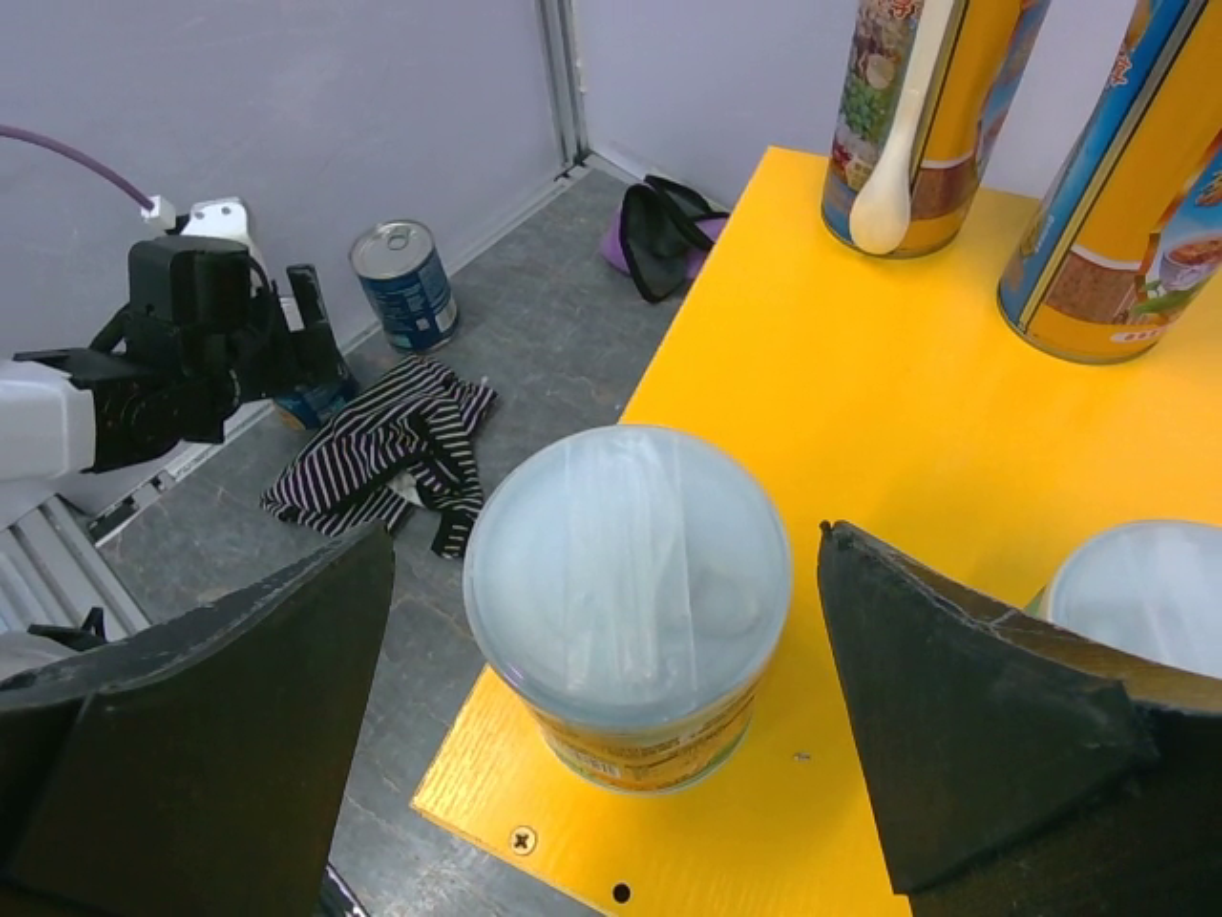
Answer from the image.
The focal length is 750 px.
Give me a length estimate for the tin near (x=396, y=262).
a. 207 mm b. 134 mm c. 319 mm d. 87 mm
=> b
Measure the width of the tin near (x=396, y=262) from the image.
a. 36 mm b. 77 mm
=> b
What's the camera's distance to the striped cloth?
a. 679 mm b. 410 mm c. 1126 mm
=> a
